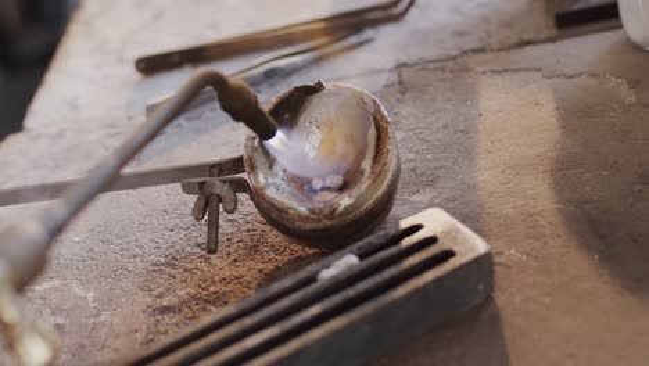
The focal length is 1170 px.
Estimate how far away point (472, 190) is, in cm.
59.8
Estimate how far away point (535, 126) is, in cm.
63.3
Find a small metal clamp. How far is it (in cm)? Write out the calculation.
Position in the image: (214, 201)
Edges: (207, 253), (219, 178)
Size in pixels = √((219 − 207)² + (253 − 178)²) = 76 px
True size ≈ 3.7 cm
Depth = focal length × true size / size in pixels = 1170 × 3.7 / 76 = 57.0 cm
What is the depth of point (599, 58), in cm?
67.8
